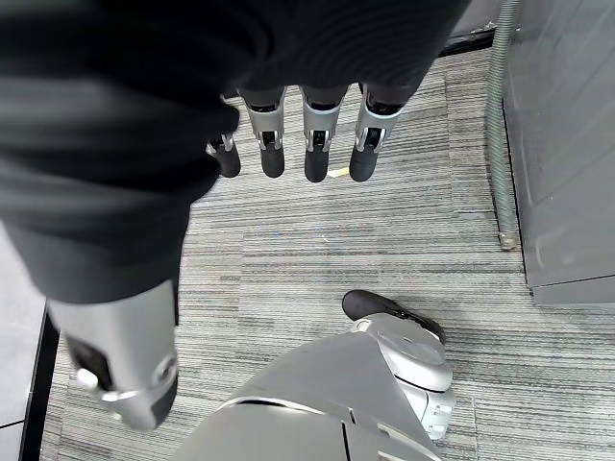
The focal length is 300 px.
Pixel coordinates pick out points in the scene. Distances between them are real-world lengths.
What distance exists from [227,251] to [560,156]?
0.61m

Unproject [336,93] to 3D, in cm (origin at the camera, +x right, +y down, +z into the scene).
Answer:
(1.8, -6.2, 12.7)

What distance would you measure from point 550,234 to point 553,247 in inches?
0.73

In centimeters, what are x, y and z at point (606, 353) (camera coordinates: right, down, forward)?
(49.5, 17.4, 47.3)

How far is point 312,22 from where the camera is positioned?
0.218ft

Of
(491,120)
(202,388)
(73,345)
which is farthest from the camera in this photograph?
(202,388)

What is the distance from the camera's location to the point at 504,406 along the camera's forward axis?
1.629 ft

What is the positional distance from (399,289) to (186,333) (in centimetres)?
47.7

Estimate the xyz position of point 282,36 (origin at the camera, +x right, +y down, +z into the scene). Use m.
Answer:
(-0.002, -0.045, 0.067)

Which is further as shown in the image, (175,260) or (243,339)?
(243,339)

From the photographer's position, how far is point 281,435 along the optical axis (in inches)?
5.59

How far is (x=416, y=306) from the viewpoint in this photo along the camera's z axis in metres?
0.56

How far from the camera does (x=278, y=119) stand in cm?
15.5

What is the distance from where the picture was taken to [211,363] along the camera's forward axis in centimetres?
66.6

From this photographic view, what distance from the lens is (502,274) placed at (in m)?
0.54

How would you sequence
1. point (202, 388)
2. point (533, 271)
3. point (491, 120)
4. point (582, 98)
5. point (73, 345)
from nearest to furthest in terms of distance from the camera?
point (73, 345) → point (582, 98) → point (533, 271) → point (491, 120) → point (202, 388)

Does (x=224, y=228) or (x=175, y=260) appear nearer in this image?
(x=175, y=260)

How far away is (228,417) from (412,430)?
0.10m

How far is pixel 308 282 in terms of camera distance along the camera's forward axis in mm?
637

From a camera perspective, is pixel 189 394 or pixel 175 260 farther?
pixel 189 394

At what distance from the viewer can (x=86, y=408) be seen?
29.44 inches

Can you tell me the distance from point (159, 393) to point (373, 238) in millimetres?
575

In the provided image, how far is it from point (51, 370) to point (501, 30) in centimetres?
124.6
